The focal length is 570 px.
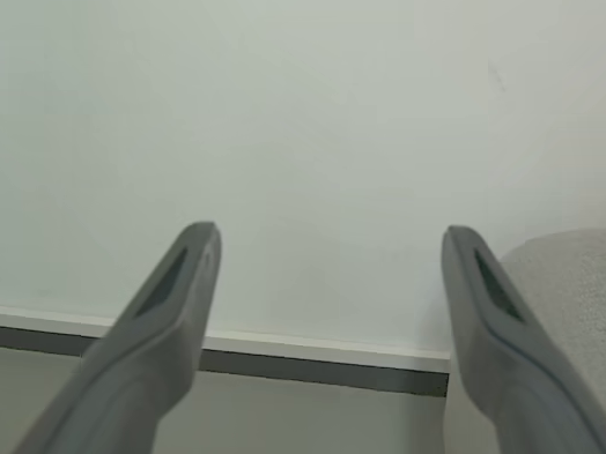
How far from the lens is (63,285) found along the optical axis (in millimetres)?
773

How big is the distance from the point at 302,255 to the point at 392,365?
7.56 inches

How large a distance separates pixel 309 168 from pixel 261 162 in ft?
0.178

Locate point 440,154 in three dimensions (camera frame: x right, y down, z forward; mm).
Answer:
(147, -79, 601)

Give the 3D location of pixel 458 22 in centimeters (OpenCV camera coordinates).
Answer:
(15.1, -20.0, 53.5)

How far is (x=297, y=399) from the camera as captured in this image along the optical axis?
0.757m

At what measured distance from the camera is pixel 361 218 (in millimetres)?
654

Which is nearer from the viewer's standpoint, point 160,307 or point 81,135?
point 160,307

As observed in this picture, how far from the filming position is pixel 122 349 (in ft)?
0.266

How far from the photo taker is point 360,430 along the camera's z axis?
2.339 feet

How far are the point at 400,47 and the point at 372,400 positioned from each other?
0.458 metres

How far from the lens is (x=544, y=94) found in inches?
21.76

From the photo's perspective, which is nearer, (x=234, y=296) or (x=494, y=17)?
(x=494, y=17)

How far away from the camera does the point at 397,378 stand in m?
0.751

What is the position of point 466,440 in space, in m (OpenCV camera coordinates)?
(0.131, 0.172, 0.450)

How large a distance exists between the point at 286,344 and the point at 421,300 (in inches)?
7.42

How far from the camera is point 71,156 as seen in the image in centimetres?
67.6

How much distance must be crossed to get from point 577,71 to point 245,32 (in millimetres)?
336

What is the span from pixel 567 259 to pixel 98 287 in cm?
58.3

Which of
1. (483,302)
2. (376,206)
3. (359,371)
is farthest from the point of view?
(359,371)

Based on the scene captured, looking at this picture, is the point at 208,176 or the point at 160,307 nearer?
the point at 160,307

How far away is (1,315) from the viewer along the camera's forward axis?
0.807 meters

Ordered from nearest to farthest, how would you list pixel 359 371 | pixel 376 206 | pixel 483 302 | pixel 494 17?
pixel 483 302
pixel 494 17
pixel 376 206
pixel 359 371
